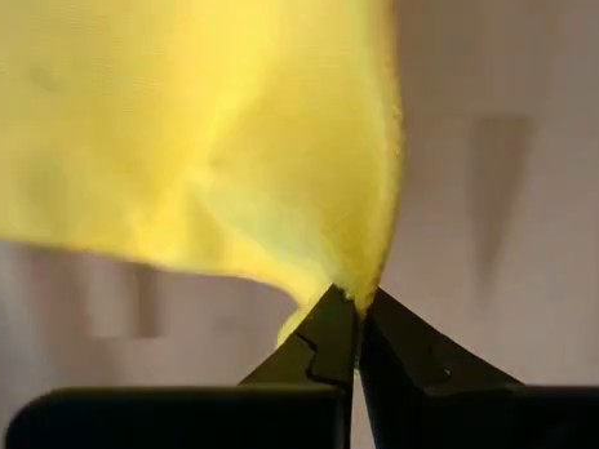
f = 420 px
Relative to the camera, point (208, 266) sits at a depth of 237 mm.
For point (518, 43) versus point (171, 275), closer to the camera is point (518, 43).
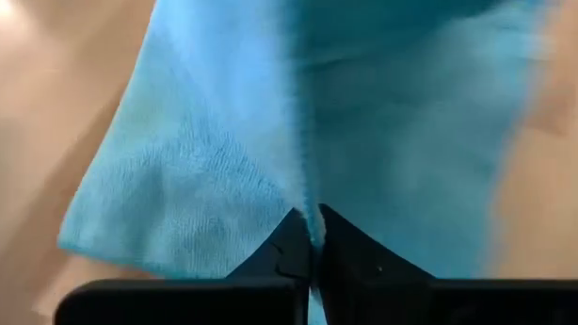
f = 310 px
Relative to the camera, point (509, 97) sits at a depth of 203 mm.
